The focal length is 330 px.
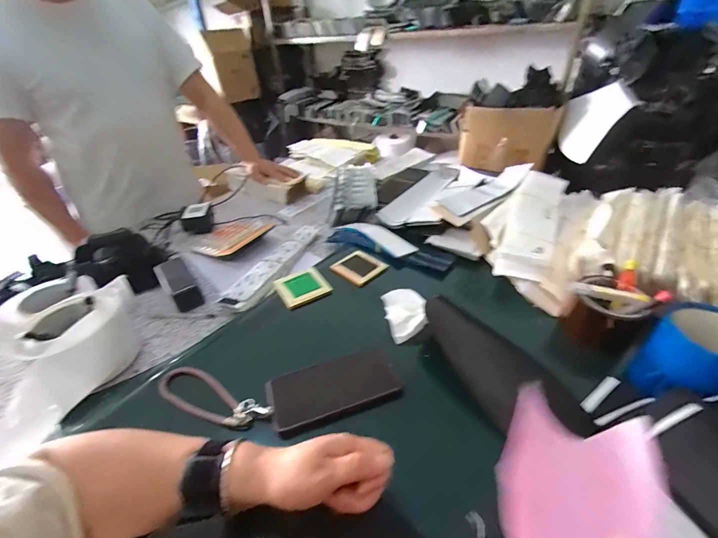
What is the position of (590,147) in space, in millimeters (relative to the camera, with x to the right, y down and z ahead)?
(816, -428, 1154)

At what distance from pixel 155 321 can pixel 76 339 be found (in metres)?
0.145

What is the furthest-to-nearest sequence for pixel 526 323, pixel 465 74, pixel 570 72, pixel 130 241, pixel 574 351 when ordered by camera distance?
pixel 465 74 → pixel 570 72 → pixel 130 241 → pixel 526 323 → pixel 574 351

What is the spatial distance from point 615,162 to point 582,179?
128mm

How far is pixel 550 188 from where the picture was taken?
2.266 ft

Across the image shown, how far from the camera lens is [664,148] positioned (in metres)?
1.174

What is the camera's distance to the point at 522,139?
129.2 cm

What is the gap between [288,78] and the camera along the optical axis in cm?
216.1

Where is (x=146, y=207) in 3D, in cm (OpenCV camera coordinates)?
(-66.8, -19.2, 102.5)

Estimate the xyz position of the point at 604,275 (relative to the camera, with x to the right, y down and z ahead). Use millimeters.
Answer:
(363, 9, 484)

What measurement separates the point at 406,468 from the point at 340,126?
205.5cm

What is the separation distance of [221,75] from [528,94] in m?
1.776

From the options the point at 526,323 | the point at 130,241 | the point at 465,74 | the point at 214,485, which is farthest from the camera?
the point at 465,74

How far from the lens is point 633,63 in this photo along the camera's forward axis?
41.88 inches

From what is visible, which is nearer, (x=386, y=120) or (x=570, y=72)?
(x=570, y=72)

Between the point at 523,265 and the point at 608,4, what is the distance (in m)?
1.641

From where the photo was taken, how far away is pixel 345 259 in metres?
0.647

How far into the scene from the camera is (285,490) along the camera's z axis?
11.00 inches

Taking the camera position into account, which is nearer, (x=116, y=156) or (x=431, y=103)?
(x=116, y=156)

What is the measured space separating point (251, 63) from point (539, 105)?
1.746 m

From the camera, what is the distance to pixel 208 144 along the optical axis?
7.495ft

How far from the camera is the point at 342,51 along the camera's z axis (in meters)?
2.097

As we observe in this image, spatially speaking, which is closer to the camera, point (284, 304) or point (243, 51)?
point (284, 304)
